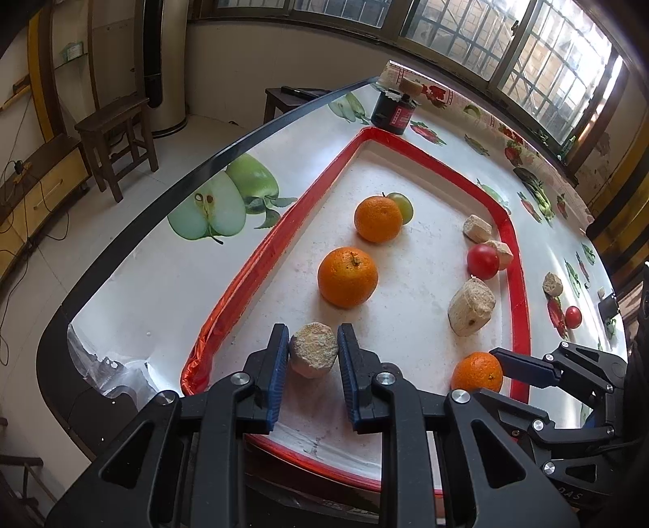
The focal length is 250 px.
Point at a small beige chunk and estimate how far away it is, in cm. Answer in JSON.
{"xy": [313, 354], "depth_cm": 11.1}
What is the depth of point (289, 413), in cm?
11.2
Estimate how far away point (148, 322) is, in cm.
11.2
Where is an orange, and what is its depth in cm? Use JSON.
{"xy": [477, 372], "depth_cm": 11.7}
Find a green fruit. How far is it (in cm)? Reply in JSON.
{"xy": [402, 206], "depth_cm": 19.0}
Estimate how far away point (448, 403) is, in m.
0.064
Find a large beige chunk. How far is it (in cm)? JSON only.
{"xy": [471, 307], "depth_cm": 14.4}
